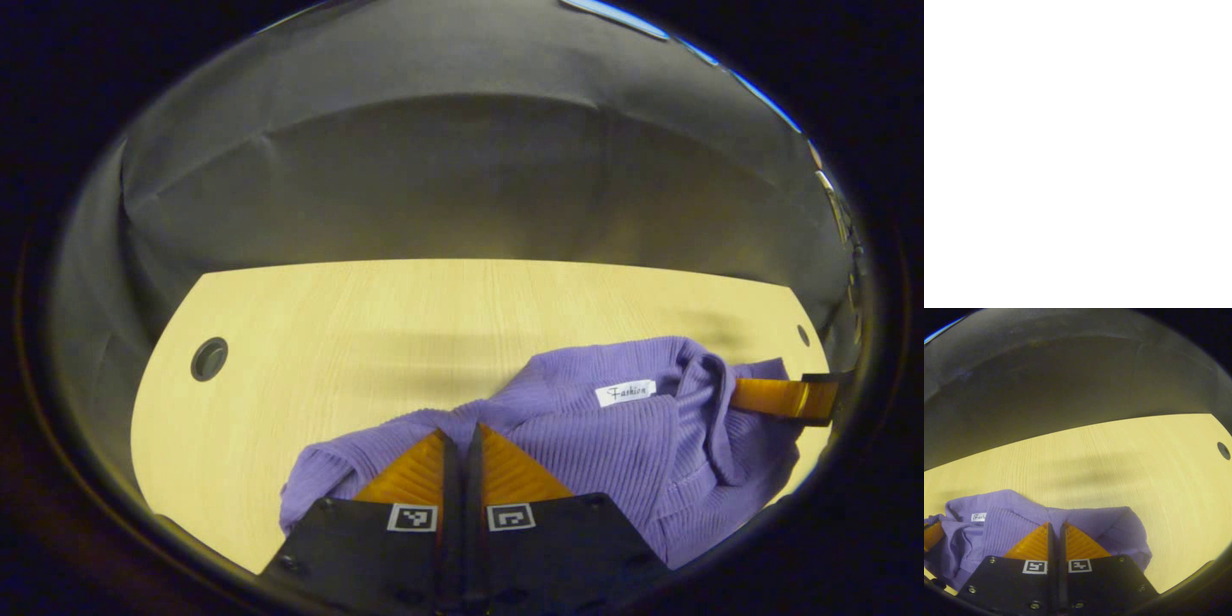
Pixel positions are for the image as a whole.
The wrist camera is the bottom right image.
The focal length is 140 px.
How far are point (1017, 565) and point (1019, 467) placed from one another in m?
0.19

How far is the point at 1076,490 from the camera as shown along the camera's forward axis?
18.6 centimetres

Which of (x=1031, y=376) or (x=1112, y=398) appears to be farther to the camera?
(x=1112, y=398)

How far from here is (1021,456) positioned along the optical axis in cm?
23.9

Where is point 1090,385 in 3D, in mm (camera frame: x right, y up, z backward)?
(26, 142, -194)

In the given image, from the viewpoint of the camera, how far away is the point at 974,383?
0.458ft

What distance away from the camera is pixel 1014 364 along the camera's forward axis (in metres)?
0.14

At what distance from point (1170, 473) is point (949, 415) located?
0.42m

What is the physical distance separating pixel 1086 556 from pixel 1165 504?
13.9 cm

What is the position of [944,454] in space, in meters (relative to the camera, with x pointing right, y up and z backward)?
(-0.366, 0.027, -0.245)

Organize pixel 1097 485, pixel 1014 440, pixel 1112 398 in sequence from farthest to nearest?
pixel 1014 440 > pixel 1112 398 > pixel 1097 485

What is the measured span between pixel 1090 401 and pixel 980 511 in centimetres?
27.7

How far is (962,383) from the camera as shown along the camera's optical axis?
0.13 metres

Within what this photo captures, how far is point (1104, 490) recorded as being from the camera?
181 mm

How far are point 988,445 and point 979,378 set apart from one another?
17.6cm

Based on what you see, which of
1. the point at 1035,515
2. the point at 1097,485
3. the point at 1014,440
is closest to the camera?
the point at 1035,515

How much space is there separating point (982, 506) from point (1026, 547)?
0.13m

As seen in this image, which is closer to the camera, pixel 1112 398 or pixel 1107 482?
pixel 1107 482

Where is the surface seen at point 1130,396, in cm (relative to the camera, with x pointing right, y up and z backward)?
(10.3, 13.7, -21.9)

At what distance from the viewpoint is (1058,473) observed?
0.678ft

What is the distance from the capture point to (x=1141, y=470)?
0.19 meters

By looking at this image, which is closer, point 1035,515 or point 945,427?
point 1035,515

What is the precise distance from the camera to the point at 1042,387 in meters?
0.18
